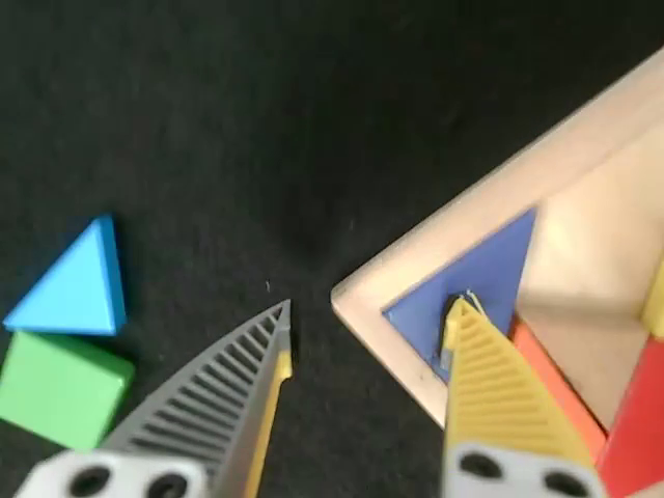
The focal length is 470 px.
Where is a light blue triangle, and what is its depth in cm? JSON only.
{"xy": [78, 285], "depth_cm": 13.1}
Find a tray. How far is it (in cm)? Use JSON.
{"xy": [416, 265], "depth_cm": 12.2}
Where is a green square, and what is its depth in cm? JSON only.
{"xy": [57, 385], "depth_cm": 14.1}
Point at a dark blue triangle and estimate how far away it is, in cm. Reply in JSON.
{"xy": [498, 279], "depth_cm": 12.3}
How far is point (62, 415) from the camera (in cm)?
14.5
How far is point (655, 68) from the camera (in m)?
0.102
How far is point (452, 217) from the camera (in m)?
0.117
